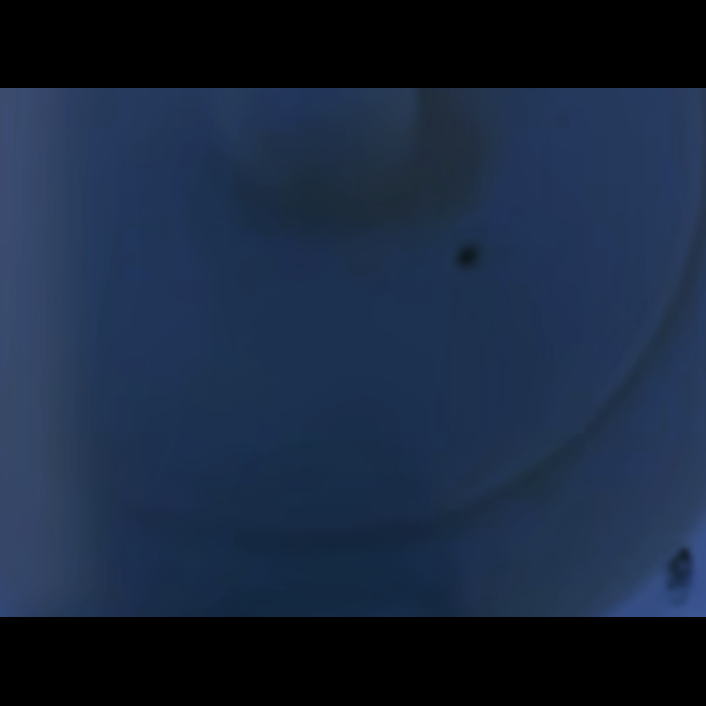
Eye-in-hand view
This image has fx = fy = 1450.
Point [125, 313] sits 16 centimeters from the camera.
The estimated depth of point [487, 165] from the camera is 17 centimeters.
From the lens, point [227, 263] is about 16 centimeters away.
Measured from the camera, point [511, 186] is 17 centimeters away.
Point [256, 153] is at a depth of 16 centimeters.
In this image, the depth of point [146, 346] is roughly 16 centimeters.
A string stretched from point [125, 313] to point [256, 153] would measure 2 centimeters.
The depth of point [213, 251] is 16 centimeters.
